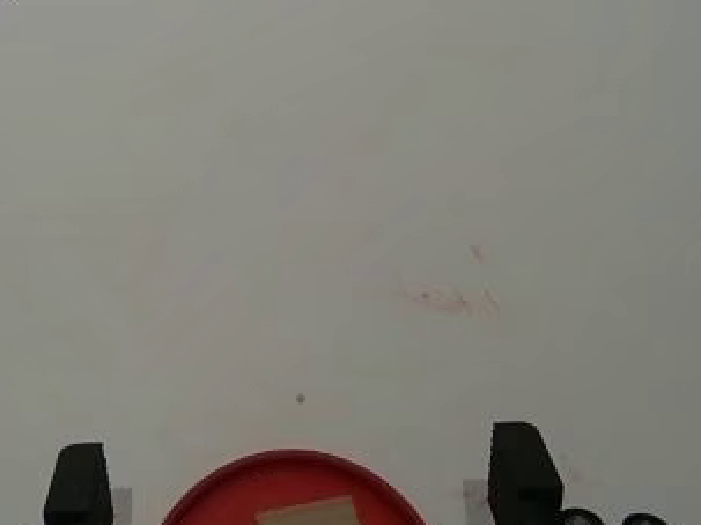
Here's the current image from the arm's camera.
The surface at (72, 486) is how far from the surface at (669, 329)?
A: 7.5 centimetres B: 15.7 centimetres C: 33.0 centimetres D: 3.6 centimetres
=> B
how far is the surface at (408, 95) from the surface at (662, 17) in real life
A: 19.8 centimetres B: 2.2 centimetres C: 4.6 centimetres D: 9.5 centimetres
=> D
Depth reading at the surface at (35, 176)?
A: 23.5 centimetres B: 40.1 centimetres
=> A
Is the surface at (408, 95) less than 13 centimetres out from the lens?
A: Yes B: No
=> B
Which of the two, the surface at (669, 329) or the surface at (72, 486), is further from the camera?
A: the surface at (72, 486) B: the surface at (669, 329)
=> B
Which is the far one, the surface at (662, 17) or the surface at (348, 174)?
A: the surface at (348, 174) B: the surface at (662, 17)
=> B
